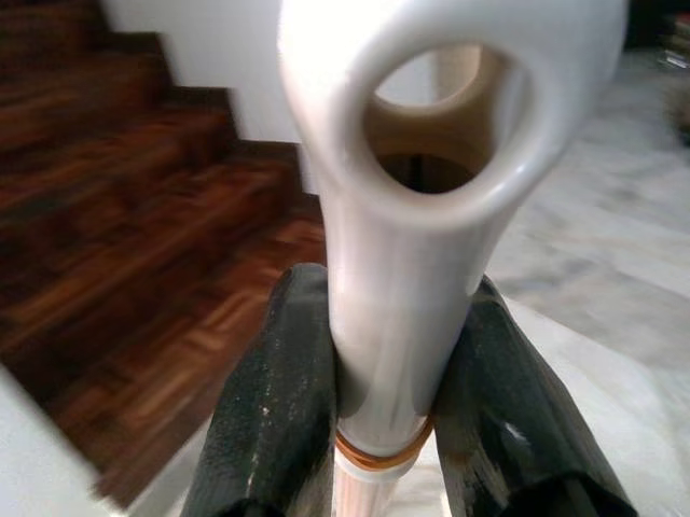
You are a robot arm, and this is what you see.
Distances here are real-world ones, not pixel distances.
the spot at (576,127) to the spot at (419,336) straight line	4 cm
the spot at (662,458) to the spot at (119,402) dist	105 cm
measured depth of the spot at (419,336)	6 cm
straight-line distance the spot at (520,130) to the spot at (670,495)	101 cm
depth at the spot at (520,130)	7 cm
excess range of the spot at (670,495) relative to the spot at (576,127)	72 cm
range to the spot at (662,458)	83 cm
